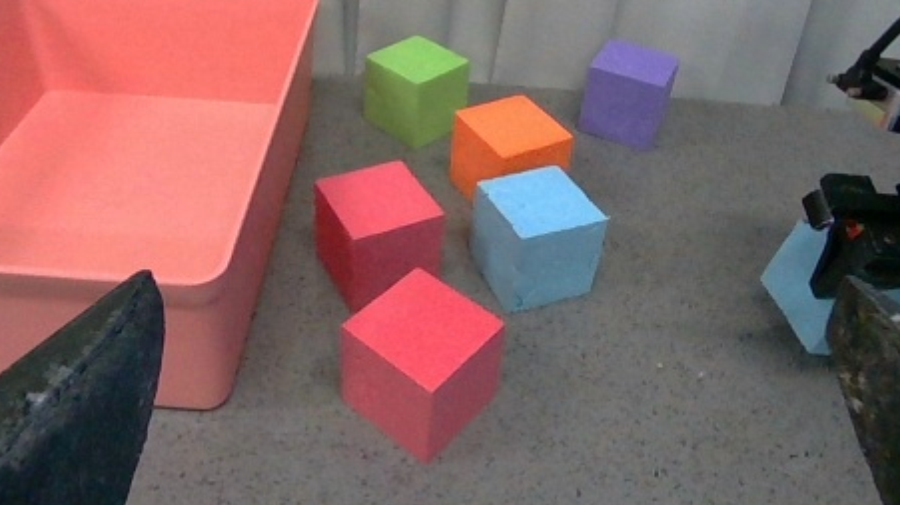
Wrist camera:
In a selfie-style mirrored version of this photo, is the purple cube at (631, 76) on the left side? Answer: yes
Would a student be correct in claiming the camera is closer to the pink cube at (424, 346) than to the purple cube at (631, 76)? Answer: yes
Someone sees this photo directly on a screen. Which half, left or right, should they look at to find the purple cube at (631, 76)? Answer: right
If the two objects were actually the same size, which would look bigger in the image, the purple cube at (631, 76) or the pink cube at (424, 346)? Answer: the pink cube
